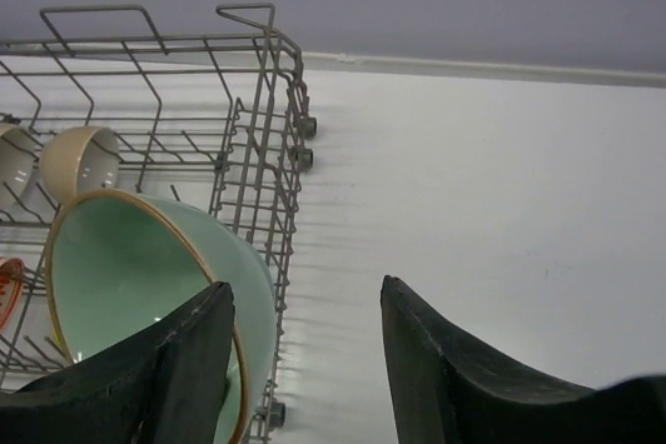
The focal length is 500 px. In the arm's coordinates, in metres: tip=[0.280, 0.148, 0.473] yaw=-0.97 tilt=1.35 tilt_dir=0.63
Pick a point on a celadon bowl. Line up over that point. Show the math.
Celadon bowl: at (130, 255)
Going straight down, the gripper lands at: (371, 426)
Offset right in the image ≈ -0.096 m
Offset up in the image ≈ 0.044 m
Image right, in the arm's axes = (cos(yaw), sin(yaw)) = (cos(-0.97), sin(-0.97)) = (0.565, -0.825)
Image up, in the arm's axes = (-sin(yaw), cos(yaw)) = (0.825, 0.565)
Move = offset right × image right + offset up × image up = -0.096 × (0.565, -0.825) + 0.044 × (0.825, 0.565) = (-0.018, 0.104) m
Target = tip + move = (0.280, 0.148) + (-0.018, 0.104) = (0.262, 0.252) m
Length of the move = √((-0.018)² + 0.104²) = 0.106 m
Lined up to begin with (within 0.02 m)? 0.106 ≥ 0.02, so no
